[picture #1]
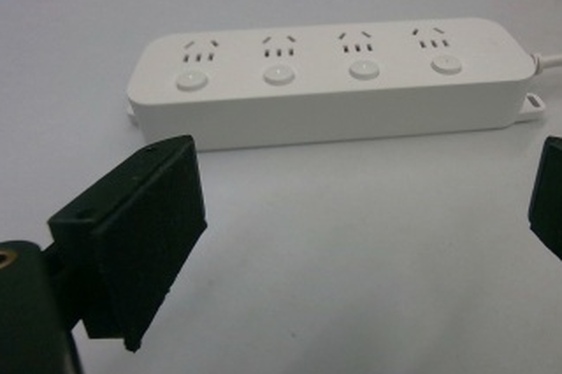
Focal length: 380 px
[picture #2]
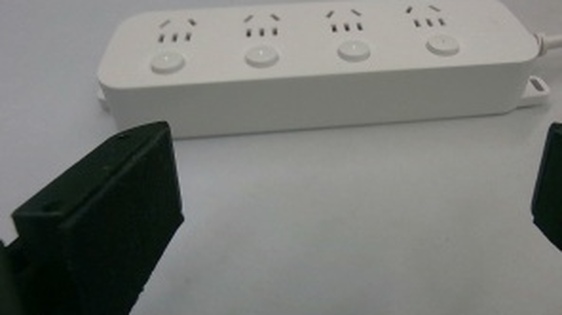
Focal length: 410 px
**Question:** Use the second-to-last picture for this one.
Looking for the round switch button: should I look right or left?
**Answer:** right

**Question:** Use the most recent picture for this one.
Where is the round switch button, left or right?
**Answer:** right

